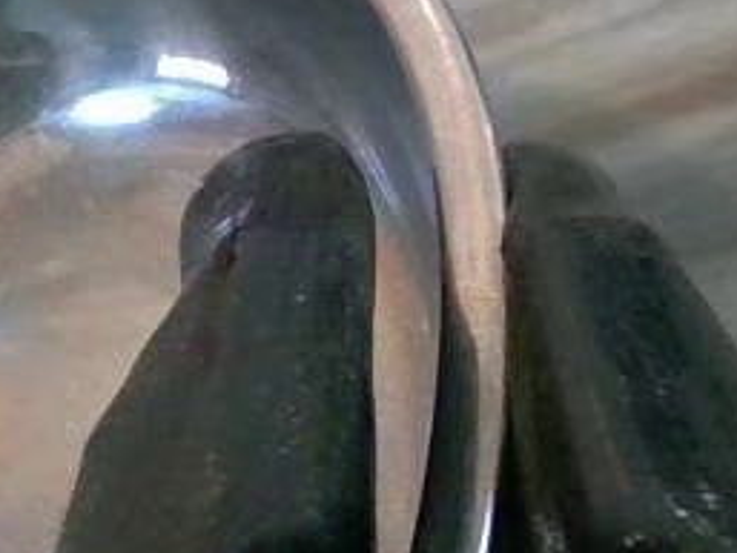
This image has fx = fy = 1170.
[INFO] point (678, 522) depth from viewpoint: 6.1cm
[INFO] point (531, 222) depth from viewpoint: 8.4cm
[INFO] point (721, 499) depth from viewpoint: 6.2cm
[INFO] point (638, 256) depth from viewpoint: 7.8cm
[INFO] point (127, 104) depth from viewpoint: 16.8cm
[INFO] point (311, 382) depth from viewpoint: 6.6cm
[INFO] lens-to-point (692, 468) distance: 6.3cm
